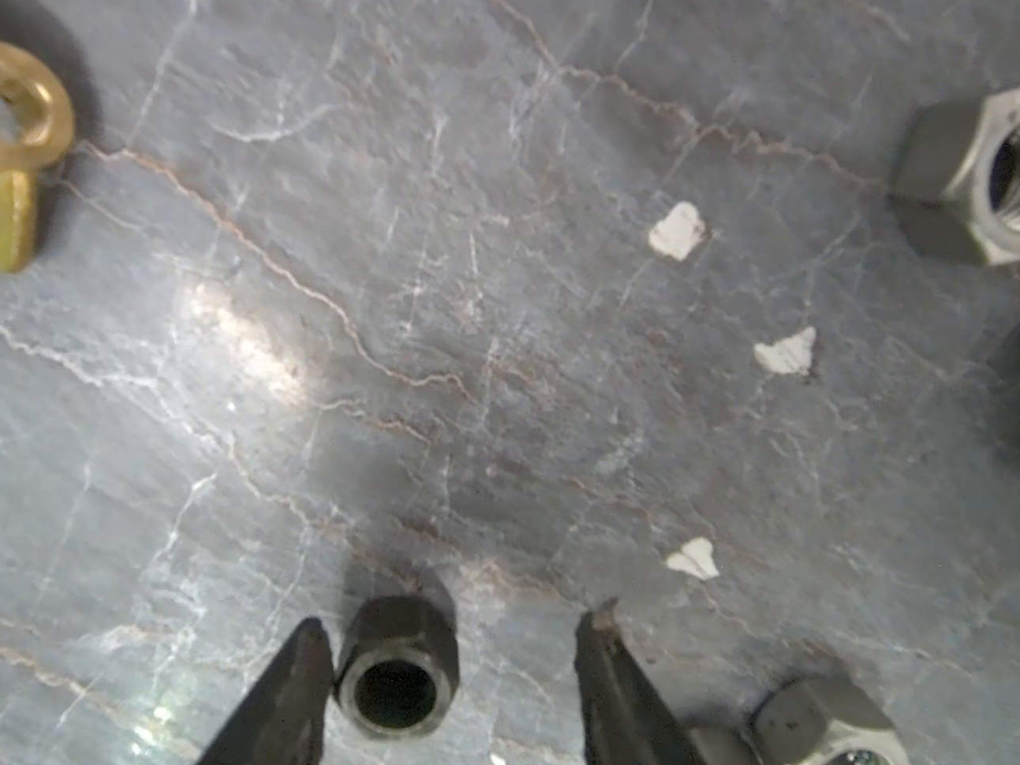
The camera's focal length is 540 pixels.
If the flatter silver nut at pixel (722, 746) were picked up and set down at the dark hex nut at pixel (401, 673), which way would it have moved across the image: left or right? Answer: left
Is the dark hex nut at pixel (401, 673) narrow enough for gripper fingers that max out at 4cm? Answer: yes
